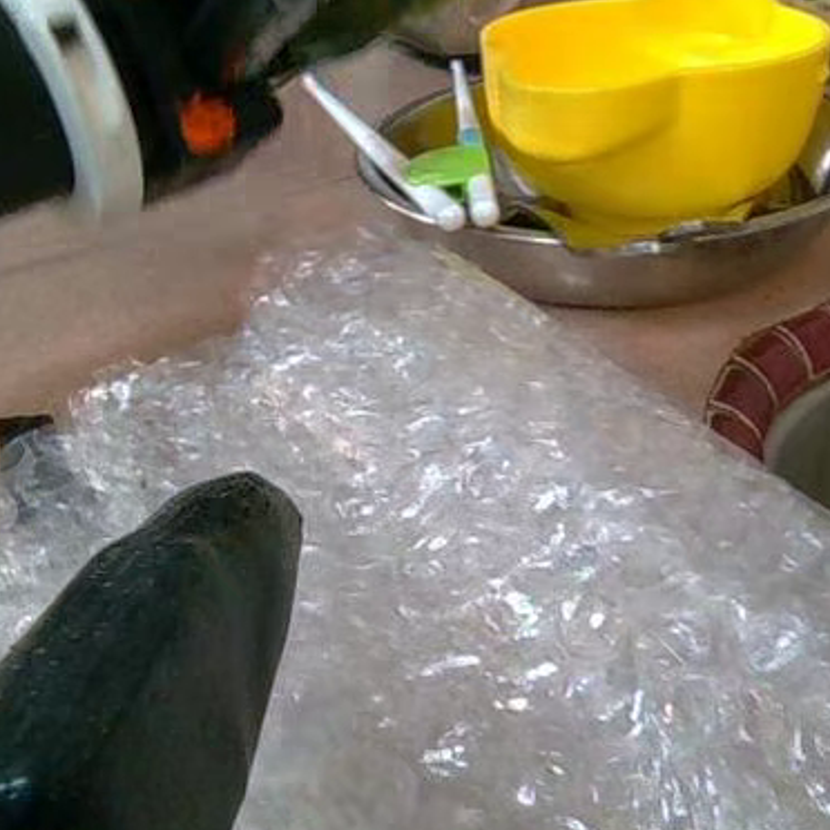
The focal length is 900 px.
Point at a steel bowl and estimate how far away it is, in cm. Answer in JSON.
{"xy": [688, 264], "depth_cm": 22.9}
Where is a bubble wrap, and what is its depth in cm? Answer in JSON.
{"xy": [592, 770], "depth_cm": 10.3}
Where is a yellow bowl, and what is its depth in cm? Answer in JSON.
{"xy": [652, 108], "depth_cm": 23.1}
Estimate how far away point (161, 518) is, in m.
0.084
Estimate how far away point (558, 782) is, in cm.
10.2
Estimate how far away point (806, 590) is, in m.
0.117
